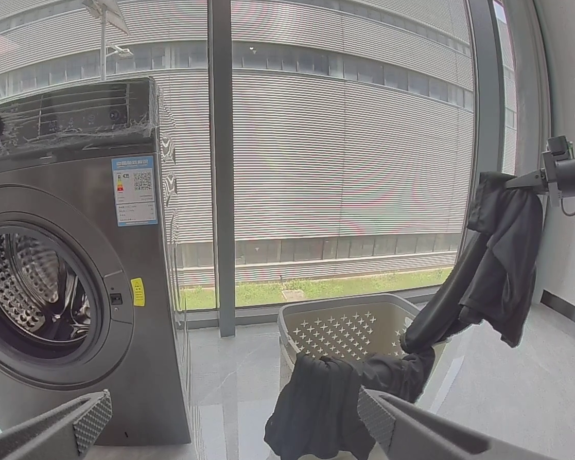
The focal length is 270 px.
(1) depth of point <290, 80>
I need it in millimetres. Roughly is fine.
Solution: 1011 mm
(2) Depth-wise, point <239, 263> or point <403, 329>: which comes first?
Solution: point <403, 329>
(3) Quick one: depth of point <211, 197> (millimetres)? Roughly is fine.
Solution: 1021 mm
